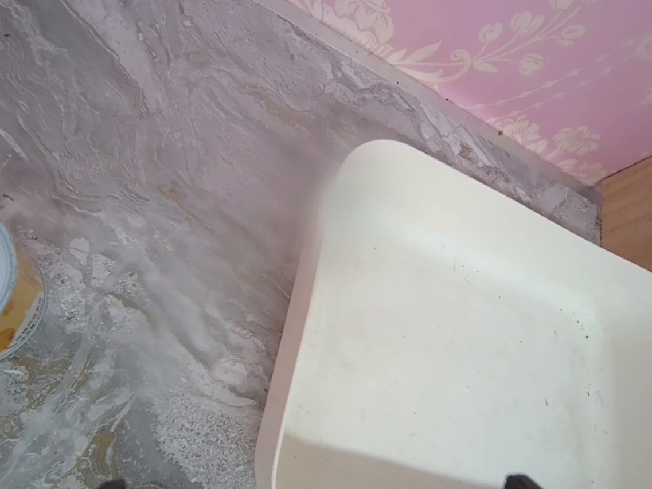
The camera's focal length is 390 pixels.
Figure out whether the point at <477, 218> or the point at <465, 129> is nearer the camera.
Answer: the point at <477, 218>
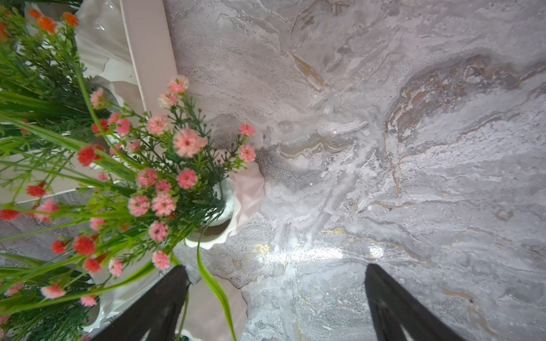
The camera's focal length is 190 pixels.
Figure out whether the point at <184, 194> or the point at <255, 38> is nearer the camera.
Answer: the point at <184, 194>
